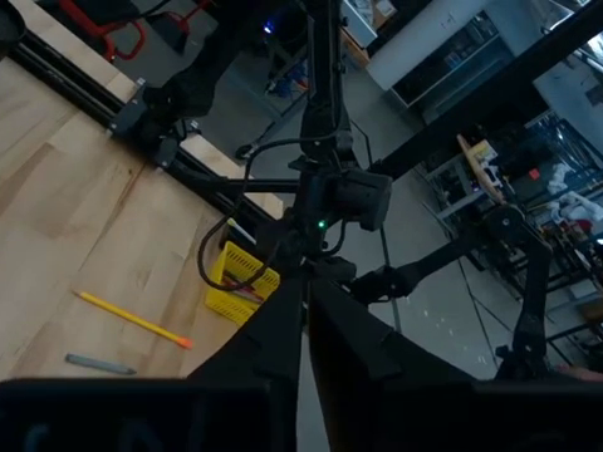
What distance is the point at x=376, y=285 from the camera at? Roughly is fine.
~0.96 m
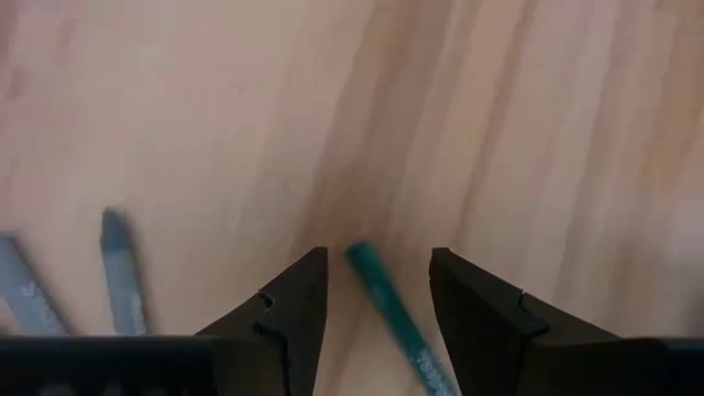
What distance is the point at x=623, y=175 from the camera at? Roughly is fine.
~0.12 m
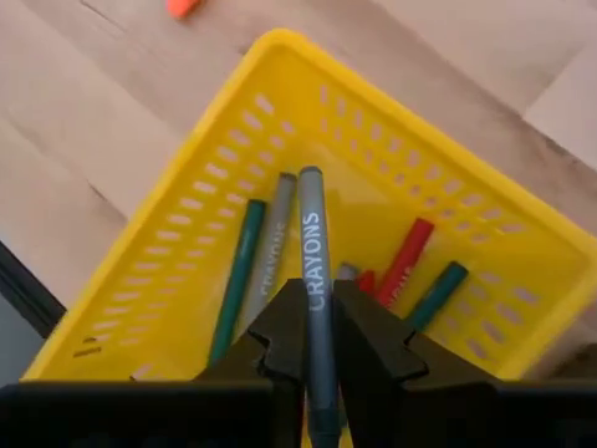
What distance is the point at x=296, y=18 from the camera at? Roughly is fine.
~0.17 m
